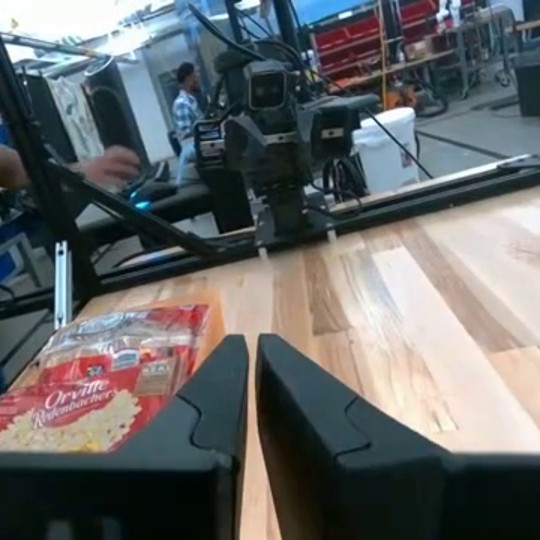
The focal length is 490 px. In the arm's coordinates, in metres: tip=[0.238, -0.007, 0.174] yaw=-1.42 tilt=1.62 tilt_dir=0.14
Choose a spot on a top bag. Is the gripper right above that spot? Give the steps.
Top bag: at (95, 390)
Going straight down, the gripper lands: below the image
Offset right in the image ≈ -0.140 m
Offset up in the image ≈ 0.244 m
Image right, in the arm's axes = (cos(yaw), sin(yaw)) = (cos(-1.42), sin(-1.42)) = (0.150, -0.989)
Image up, in the arm's axes = (-sin(yaw), cos(yaw)) = (0.989, 0.150)
Move = offset right · image right + offset up · image up = -0.140 · (0.150, -0.989) + 0.244 · (0.989, 0.150) = (0.220, 0.175) m
Target = tip + move = (0.238, -0.007) + (0.220, 0.175) = (0.458, 0.168) m
Distance to move = √(0.220² + 0.175²) = 0.281 m
Lined up (within 0.02 m)? 0.281 ≥ 0.02, so no
